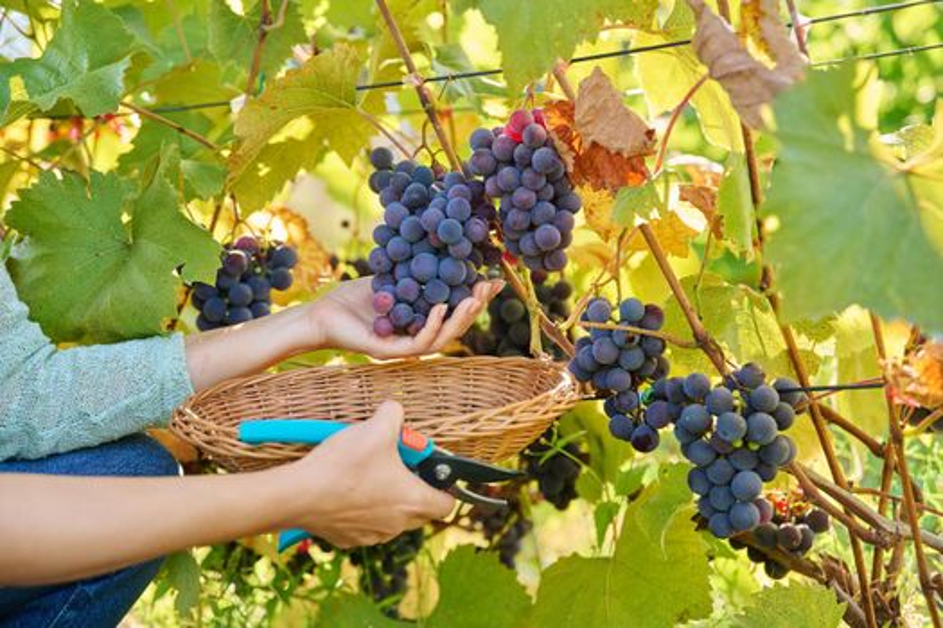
| the pruning shears observed depth | 5.2 ft. |
| depth at the green grape leaf seen at (x=105, y=255) | 6.0 ft. |
| measured depth of the wicker basket | 5.8 ft. |
| camera depth of the grape cluster seen at (x=424, y=241) | 5.5 ft. |
